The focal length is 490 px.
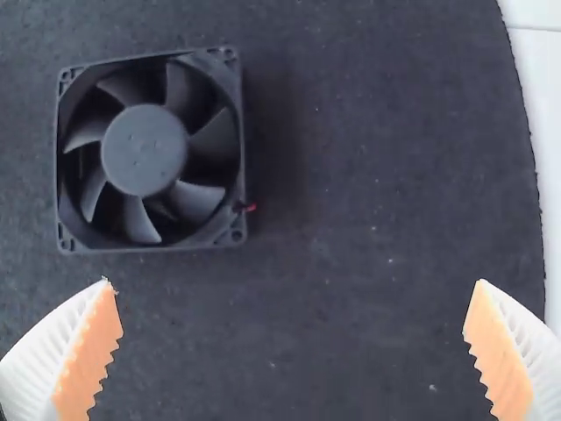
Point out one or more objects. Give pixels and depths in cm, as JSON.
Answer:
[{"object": "fan", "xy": [150, 150], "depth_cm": 20.9}]

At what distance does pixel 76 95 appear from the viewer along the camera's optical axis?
20.8 centimetres

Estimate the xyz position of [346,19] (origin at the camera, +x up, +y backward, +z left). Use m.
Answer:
(0.110, -0.242, -0.032)

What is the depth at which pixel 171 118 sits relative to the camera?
20.9cm

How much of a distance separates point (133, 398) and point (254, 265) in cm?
10.4

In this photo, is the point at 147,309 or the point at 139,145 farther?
the point at 147,309

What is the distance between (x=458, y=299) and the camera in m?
0.244

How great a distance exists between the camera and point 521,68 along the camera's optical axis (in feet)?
0.817

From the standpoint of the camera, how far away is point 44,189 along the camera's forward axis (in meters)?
0.238

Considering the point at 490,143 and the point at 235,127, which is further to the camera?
the point at 490,143

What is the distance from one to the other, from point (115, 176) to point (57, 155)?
34 mm

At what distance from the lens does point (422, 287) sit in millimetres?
243

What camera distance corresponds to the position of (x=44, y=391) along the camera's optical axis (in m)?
0.084

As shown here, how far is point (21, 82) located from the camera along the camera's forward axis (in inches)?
9.29

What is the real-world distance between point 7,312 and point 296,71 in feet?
0.716

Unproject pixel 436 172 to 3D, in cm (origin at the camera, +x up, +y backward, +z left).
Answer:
(2.5, -24.2, -7.8)

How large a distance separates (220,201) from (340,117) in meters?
0.077
